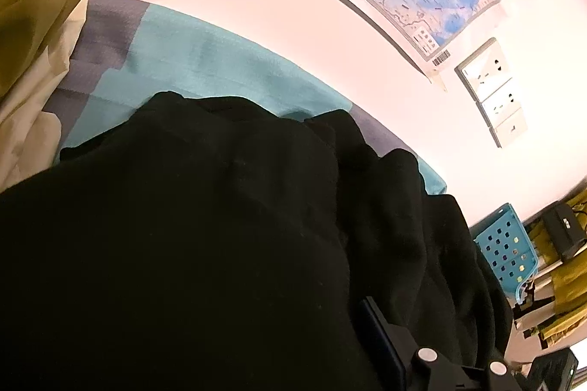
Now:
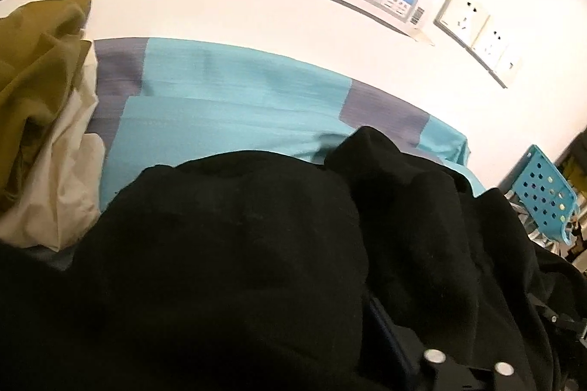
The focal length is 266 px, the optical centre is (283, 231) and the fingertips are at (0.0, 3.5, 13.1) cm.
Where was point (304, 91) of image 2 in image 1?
[300, 106]
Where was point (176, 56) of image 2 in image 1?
[174, 32]
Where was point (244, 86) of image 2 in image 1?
[240, 84]
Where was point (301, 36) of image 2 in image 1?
[318, 47]
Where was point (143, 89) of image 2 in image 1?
[126, 62]
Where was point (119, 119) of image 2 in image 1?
[88, 97]
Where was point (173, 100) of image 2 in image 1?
[157, 83]
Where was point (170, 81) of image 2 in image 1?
[160, 59]
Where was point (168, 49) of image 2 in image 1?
[167, 22]
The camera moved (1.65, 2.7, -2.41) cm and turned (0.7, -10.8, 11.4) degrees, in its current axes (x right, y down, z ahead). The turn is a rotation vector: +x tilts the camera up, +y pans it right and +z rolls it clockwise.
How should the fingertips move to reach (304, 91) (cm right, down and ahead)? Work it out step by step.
Match in image 1: (300, 106)
Lens distortion: too large to triangulate
Depth ≈ 27.5 cm
Right of the camera ≈ 2.4 cm
Down from the camera ≈ -16.1 cm
From the fingertips = (right, down, depth) - fingertips = (2.4, -16.1, 27.5) - (0.0, 3.5, 13.1) = (2.4, -19.6, 14.4) cm
If I closed now, would that point be between the fingertips? no
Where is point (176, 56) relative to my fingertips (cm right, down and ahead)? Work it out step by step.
Match in image 1: (174, 32)
Lens distortion: too large to triangulate
Depth ≈ 20.7 cm
Right of the camera ≈ -10.6 cm
Down from the camera ≈ -17.4 cm
From the fingertips = (right, down, depth) - fingertips = (-10.6, -17.4, 20.7) - (0.0, 3.5, 13.1) = (-10.6, -20.9, 7.6) cm
If I closed now, would that point be between the fingertips? no
